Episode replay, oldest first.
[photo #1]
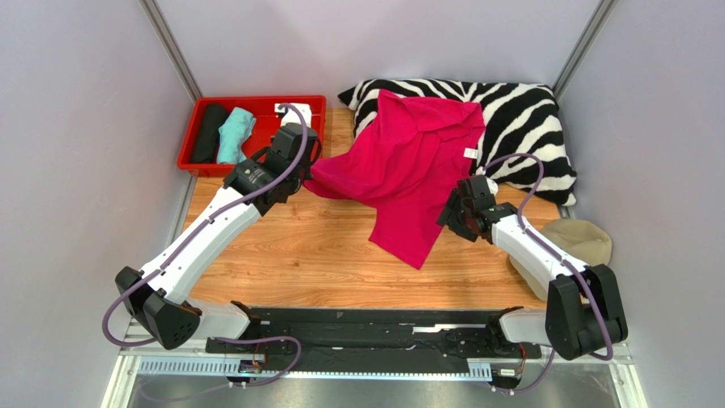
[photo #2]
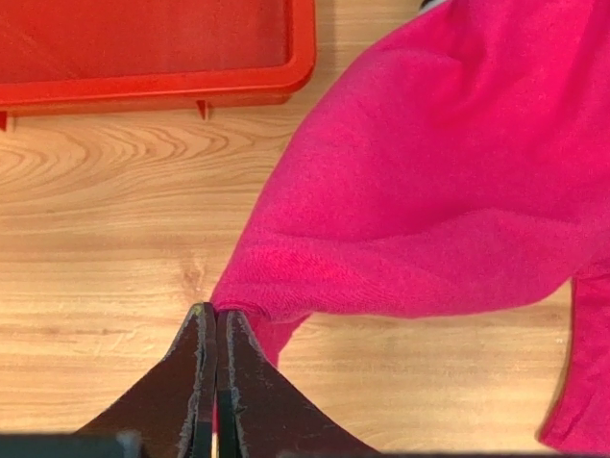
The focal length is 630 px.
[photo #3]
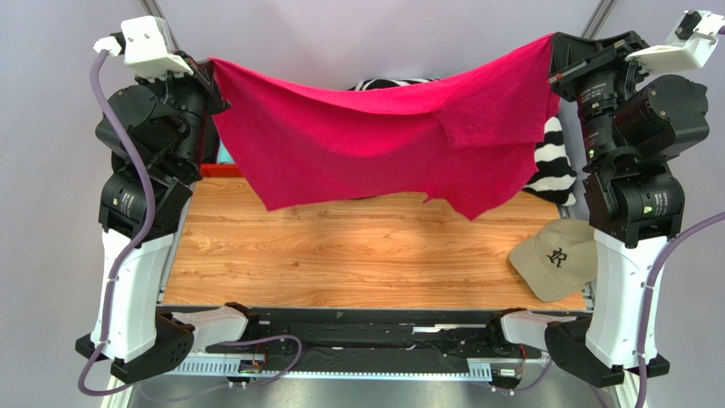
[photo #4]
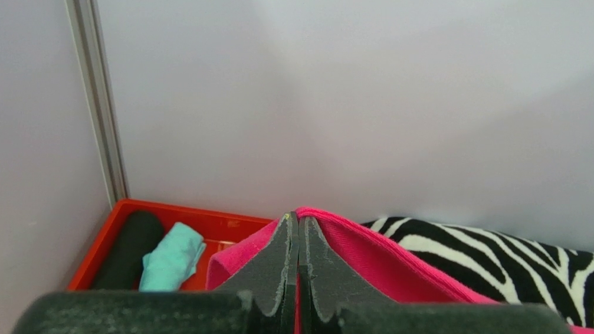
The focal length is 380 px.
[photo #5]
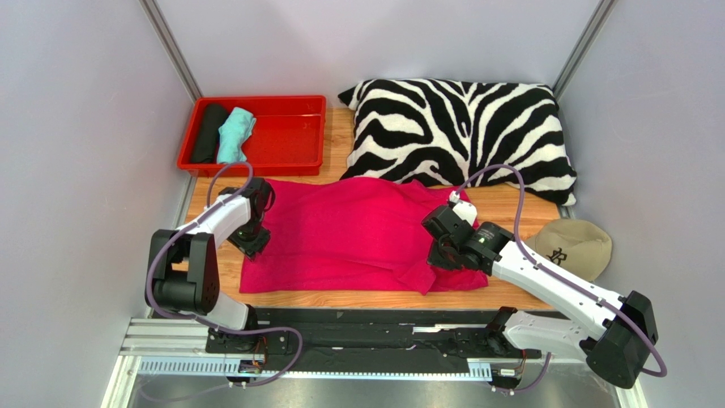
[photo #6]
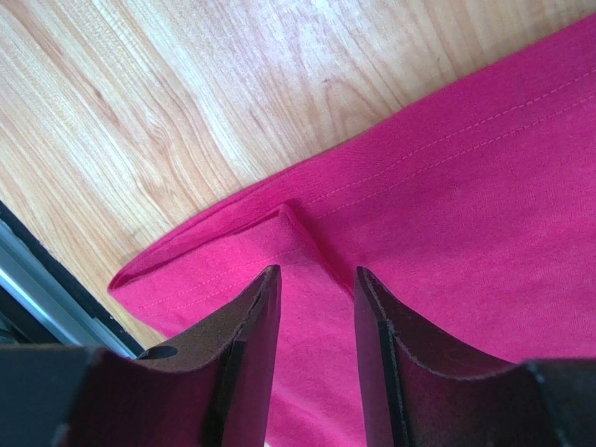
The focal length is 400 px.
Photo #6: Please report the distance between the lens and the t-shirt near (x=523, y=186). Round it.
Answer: 13 cm
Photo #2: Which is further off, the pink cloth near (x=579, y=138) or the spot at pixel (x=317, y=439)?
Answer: the pink cloth near (x=579, y=138)
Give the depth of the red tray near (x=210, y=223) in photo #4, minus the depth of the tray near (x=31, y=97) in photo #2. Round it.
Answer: 45 cm
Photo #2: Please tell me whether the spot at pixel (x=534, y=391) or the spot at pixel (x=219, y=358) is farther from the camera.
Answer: the spot at pixel (x=534, y=391)
